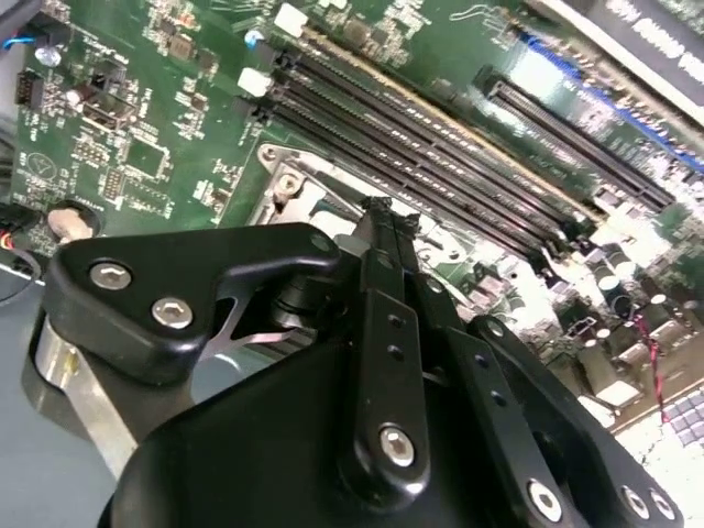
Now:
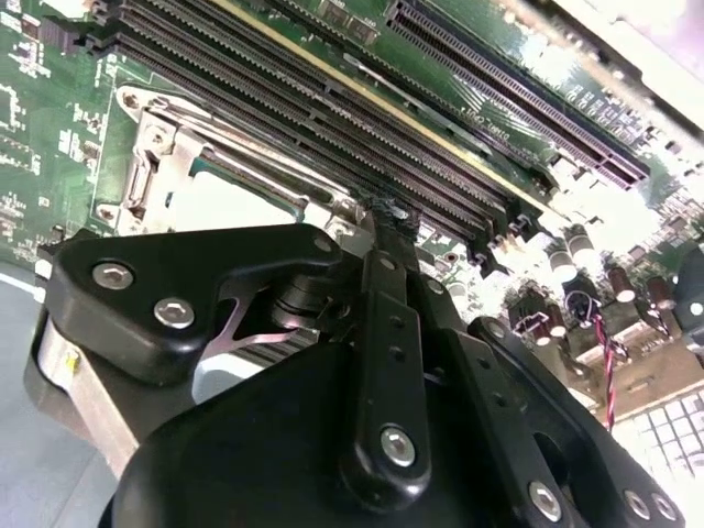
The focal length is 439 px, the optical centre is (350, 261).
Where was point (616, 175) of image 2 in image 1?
[650, 202]
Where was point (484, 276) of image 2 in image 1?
[549, 287]
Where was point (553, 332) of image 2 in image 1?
[599, 334]
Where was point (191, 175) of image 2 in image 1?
[311, 214]
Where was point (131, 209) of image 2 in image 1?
hidden
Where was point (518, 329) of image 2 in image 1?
[570, 333]
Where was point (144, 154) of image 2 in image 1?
[272, 198]
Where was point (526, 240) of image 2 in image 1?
[584, 256]
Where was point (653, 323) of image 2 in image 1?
[680, 321]
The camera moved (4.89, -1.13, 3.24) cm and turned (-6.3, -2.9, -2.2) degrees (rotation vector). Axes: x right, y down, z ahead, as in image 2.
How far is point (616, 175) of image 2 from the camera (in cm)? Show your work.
In image 1: (650, 202)
Lens distortion: small
Without the rotation = (650, 202) rotated by (6.3, 2.9, 2.2) degrees = (694, 162)
Parallax in x = 694 - 616 = 78 px
Pixels from centre = 694 - 350 = 344 px
Depth = (focal length * move right - pixels from centre * move ahead) / parallax = (439 * 4.89 - 344 * 3.24) / 78 = (2146.71 - 1114.56) / 78 = 1032.15 / 78 = 13.2 cm
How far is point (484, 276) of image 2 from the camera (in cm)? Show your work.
In image 1: (549, 287)
Lens distortion: small
Without the rotation = (549, 287) rotated by (6.3, 2.9, 2.2) degrees = (576, 247)
Parallax in x = 576 - 484 = 92 px
Pixels from centre = 576 - 350 = 226 px
Depth = (focal length * move right - pixels from centre * move ahead) / parallax = (439 * 4.89 - 226 * 3.24) / 92 = (2146.71 - 732.24) / 92 = 1414.47 / 92 = 15.4 cm
